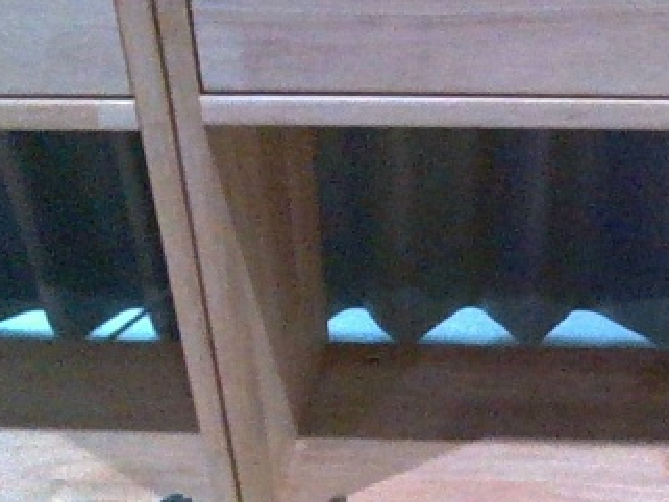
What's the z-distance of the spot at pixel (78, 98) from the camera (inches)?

approx. 19.0 in

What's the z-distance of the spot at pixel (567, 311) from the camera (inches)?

approx. 32.7 in

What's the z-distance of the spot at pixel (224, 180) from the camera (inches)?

approx. 20.5 in

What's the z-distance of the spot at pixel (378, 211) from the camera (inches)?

approx. 32.7 in

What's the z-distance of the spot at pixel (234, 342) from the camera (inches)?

approx. 22.3 in

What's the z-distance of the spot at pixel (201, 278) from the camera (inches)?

approx. 20.8 in

